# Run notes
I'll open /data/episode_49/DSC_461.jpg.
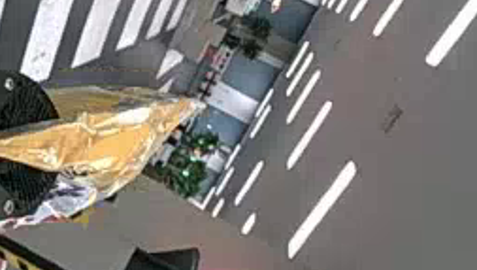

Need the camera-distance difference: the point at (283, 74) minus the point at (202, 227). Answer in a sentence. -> Taking the point at (202, 227) as the reference, the point at (283, 74) is farther away by 34.7ft.
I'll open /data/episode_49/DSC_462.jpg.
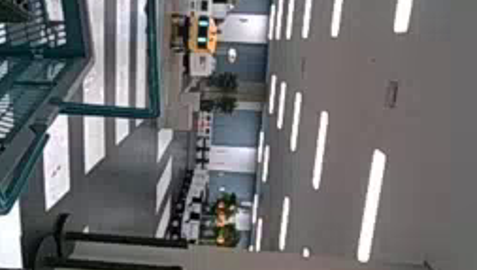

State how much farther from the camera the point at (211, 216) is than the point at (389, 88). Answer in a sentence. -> The additional distance from the camera to the point at (211, 216), beyond the point at (389, 88), is 20.9ft.
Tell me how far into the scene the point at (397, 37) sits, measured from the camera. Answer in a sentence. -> The camera sees the point at (397, 37) at a depth of 13.5ft.
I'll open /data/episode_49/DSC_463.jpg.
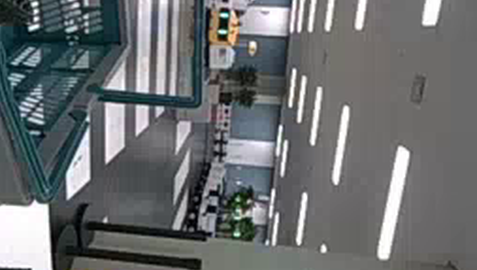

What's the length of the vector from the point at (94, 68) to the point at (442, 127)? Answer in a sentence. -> Measured point to point, the point at (94, 68) and the point at (442, 127) are 11.8ft apart.
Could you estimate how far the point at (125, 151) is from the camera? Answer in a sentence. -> The camera is separated from the point at (125, 151) by 12.3ft.
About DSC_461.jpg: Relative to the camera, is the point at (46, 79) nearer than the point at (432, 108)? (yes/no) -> yes
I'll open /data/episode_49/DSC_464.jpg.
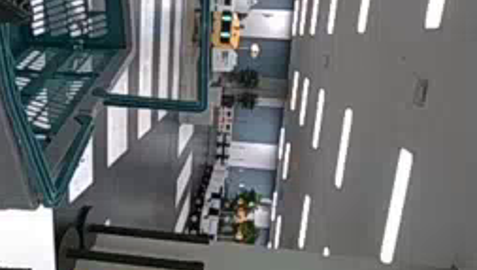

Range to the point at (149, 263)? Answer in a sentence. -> Seen from the camera, the point at (149, 263) lies at a depth of 7.9ft.
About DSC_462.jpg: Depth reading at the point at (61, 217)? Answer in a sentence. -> The picture puts the point at (61, 217) at a depth of 8.8ft.
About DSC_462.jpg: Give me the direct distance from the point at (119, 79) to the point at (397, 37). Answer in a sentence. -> The point at (119, 79) and the point at (397, 37) are 8.9ft apart.
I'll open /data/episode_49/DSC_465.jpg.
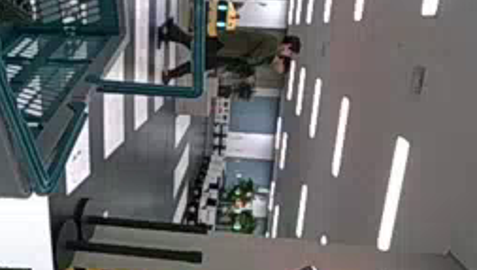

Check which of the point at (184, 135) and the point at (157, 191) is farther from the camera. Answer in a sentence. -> Depth comparison of the point at (184, 135) and the point at (157, 191): the farther is the point at (184, 135).
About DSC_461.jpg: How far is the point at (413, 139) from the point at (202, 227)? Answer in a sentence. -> The point at (202, 227) lies at a distance from the point at (413, 139) of about 6.0ft.
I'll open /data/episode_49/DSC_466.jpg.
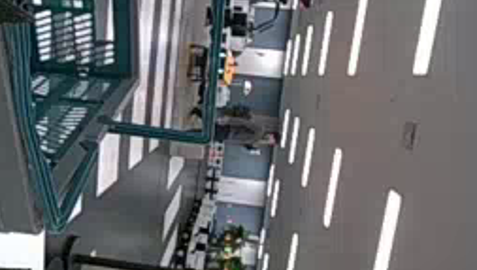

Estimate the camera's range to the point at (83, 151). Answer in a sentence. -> The point at (83, 151) appears at a camera distance of 1.2ft.
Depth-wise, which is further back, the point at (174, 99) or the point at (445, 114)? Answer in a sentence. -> Between the point at (174, 99) and the point at (445, 114), the object deeper in the scene is the point at (174, 99).
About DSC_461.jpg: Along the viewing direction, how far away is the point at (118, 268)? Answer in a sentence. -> Along the camera's viewing axis, the point at (118, 268) is 8.6ft out.
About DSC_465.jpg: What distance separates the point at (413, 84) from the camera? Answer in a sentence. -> From the lens, the point at (413, 84) is about 13.4ft away.
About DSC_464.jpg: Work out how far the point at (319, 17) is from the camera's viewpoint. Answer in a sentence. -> In camera coordinates, the point at (319, 17) has a depth of 33.0ft.
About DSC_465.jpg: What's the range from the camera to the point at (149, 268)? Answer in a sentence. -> The distance between the camera and the point at (149, 268) comes out to 8.5ft.
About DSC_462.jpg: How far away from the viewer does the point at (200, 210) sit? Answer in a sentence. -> Looking through the camera, the point at (200, 210) is about 32.9ft away.
